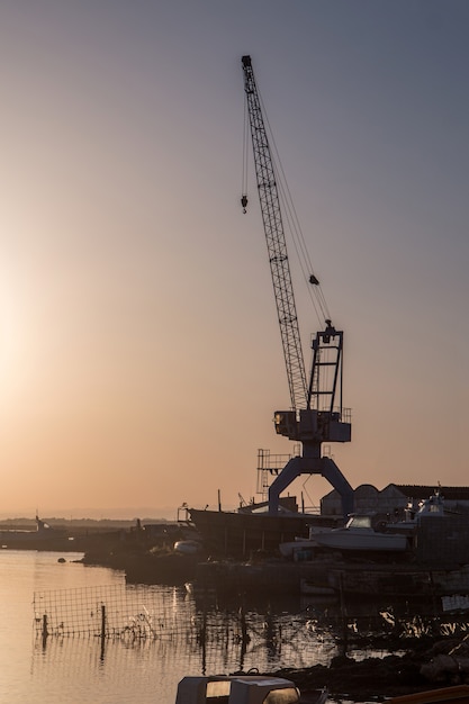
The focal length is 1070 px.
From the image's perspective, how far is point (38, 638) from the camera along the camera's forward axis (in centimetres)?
5397

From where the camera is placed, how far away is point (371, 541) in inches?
2857

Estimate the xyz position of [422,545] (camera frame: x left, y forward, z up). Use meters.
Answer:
(-12.68, 72.06, -13.10)

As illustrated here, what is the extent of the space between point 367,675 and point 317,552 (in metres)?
38.6

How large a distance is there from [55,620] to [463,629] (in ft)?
83.1

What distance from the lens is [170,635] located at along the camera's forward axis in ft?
172

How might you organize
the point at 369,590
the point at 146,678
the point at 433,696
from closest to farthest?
the point at 433,696 → the point at 146,678 → the point at 369,590

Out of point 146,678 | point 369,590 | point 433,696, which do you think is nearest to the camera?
point 433,696

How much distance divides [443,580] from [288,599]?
10.5 meters

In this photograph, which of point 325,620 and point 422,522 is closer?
point 325,620

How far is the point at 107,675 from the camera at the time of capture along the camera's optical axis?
42719 millimetres

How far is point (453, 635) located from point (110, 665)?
576 inches

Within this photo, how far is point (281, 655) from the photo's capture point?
150ft

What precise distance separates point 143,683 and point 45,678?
179 inches

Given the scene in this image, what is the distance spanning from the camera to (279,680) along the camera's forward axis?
27281mm

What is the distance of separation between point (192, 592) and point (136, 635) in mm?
23717

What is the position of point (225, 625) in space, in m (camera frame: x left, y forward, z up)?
(0.48, 56.81, -14.58)

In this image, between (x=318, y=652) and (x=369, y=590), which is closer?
(x=318, y=652)

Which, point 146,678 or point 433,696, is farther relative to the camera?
point 146,678

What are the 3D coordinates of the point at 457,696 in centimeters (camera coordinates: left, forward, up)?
(-553, 2652, -857)

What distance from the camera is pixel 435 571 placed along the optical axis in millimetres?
65812

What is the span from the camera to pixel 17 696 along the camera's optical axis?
39.8m

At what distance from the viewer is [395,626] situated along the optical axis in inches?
1960
